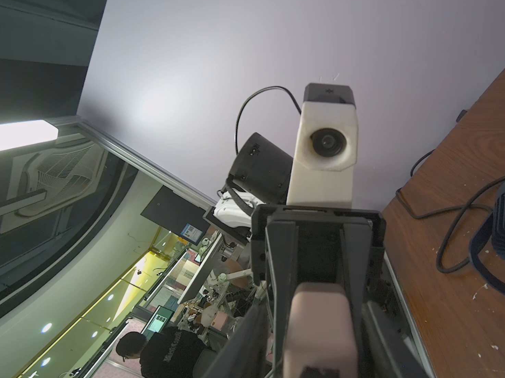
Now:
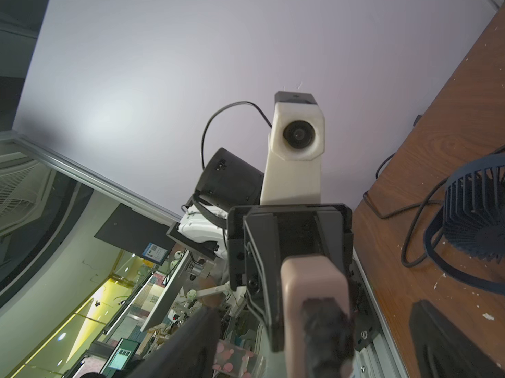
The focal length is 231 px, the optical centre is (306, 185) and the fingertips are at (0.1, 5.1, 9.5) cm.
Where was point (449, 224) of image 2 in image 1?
[501, 235]
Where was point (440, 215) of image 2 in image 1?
[489, 224]
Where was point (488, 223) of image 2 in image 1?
out of view
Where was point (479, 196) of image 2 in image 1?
out of view
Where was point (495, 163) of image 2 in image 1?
out of view
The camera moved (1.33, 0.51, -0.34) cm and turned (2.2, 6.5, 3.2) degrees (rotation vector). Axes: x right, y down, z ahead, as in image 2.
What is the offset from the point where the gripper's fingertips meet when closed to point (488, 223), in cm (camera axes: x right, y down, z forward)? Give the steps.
Match in image 1: out of view, so can't triangulate
Estimated depth ≈ 23.8 cm
Right of the camera ≈ 18.8 cm
Down from the camera ≈ 3.7 cm
From the fingertips = (right, down, depth) − fingertips = (18.8, 3.7, 23.8) − (0.1, 5.1, 9.5) = (18.7, -1.4, 14.3) cm
Between the fingers? no
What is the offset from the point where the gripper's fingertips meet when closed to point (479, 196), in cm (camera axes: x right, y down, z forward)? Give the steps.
Match in image 1: out of view, so can't triangulate
Estimated depth ≈ 24.3 cm
Right of the camera = (x − centre x) × depth ÷ focal length = (479 − 306) × 24.3 ÷ 231 = 18.2 cm
Down from the camera = (y − centre y) × depth ÷ focal length = (196 − 185) × 24.3 ÷ 231 = 1.2 cm
From the fingertips = (right, down, depth) − fingertips = (18.2, 1.2, 24.3) − (0.1, 5.1, 9.5) = (18.1, -3.9, 14.8) cm
Between the fingers? no
